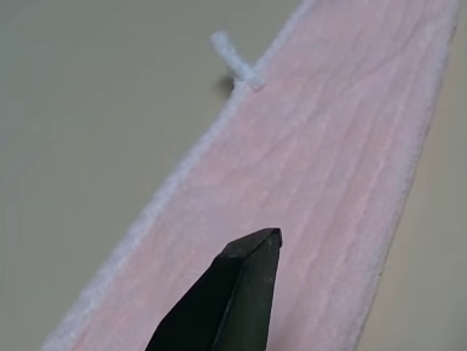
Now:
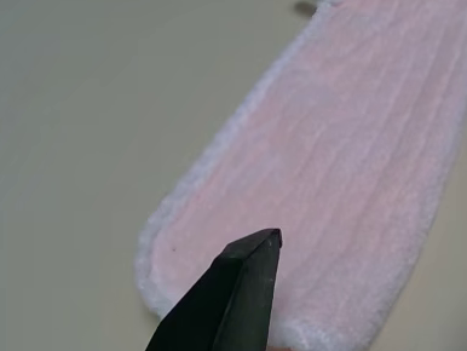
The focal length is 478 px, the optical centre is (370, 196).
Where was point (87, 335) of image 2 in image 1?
out of view
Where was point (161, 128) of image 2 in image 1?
[44, 256]
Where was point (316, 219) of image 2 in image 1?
out of view
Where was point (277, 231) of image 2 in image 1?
on the gripper
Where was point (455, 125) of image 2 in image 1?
[374, 261]
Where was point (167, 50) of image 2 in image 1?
[69, 142]
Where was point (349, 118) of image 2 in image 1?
hidden
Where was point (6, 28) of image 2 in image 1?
out of view
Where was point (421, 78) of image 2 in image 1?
[341, 191]
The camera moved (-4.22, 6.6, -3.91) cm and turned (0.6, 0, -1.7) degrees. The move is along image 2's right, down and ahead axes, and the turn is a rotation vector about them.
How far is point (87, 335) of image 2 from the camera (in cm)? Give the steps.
Same point in image 1: out of view, so can't triangulate
Depth ≈ 19.0 cm
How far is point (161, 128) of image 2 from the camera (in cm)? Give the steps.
Same point in image 1: (44, 256)
Lens distortion: small
With the camera's turn undone = (44, 256) rotated by (-0.6, 0, 1.7) degrees = (42, 251)
Disparity in y = 251 - 128 = 123 px
Pixels from centre = 251 - 196 = 55 px
Depth = (focal length · move down - pixels from centre · move ahead) / disparity = (478 · 6.6 - 55 · (-3.91)) / 123 = (3154.8 - (-215.05)) / 123 = 3369.85 / 123 = 27.4 cm
